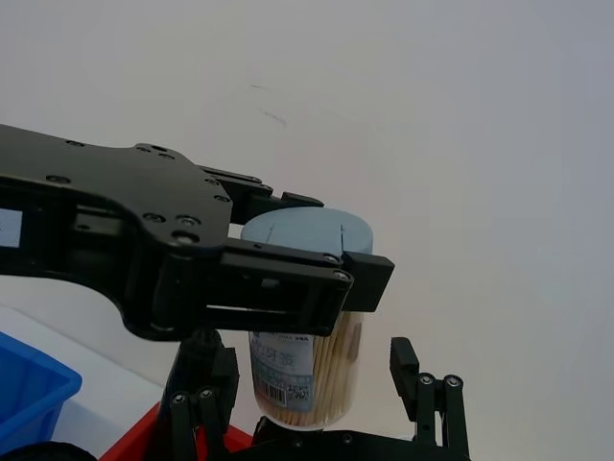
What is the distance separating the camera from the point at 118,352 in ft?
1.546

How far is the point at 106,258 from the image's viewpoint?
0.112 m

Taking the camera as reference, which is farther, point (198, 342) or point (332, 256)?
point (198, 342)

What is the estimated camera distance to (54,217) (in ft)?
0.326

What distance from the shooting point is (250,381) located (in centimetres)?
43.7

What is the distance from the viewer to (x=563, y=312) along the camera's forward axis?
14.35 inches

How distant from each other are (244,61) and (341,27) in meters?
0.107

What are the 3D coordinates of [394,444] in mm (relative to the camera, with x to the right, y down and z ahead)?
(23, 54, 96)

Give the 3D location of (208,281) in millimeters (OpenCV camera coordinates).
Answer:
(-26, 14, 104)

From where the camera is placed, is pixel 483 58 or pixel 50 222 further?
pixel 483 58

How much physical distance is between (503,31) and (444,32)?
52mm

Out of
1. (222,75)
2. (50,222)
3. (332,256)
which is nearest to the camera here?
(50,222)

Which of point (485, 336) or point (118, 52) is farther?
point (118, 52)

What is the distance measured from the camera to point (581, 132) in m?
0.343

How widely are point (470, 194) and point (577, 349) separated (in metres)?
0.183

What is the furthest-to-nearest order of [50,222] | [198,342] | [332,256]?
[198,342], [332,256], [50,222]

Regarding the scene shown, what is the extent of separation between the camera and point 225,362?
0.136 metres

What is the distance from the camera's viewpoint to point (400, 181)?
38.3 cm

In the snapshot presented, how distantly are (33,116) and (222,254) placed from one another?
1.638 ft

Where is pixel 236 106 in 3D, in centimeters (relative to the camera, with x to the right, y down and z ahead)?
(-7.4, -13.6, 41.1)

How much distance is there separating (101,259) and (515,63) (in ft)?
1.265

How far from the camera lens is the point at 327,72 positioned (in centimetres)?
38.7

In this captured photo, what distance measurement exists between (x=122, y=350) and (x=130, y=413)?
0.089m
